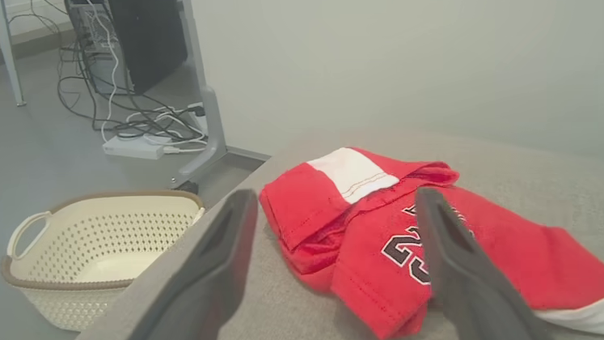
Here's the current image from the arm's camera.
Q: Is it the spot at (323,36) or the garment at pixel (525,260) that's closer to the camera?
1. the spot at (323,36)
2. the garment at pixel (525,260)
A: 2. the garment at pixel (525,260)
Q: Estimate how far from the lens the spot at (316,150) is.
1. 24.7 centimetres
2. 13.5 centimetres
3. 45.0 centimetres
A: 3. 45.0 centimetres
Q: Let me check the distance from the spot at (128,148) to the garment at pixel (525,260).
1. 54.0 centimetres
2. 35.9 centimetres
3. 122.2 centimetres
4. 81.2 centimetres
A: 3. 122.2 centimetres
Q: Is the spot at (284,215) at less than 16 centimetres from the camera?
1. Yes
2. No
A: 2. No
